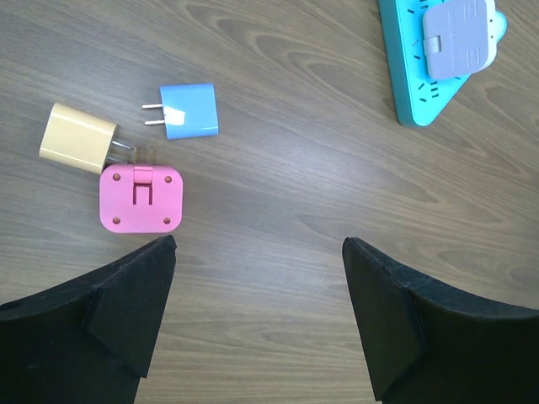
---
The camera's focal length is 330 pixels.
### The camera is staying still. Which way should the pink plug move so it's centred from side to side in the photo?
Right

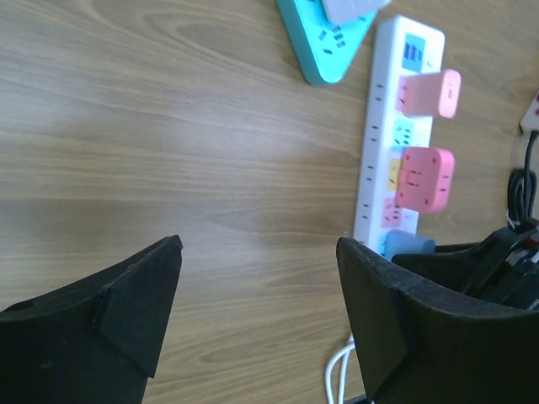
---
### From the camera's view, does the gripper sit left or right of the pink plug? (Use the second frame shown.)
Left

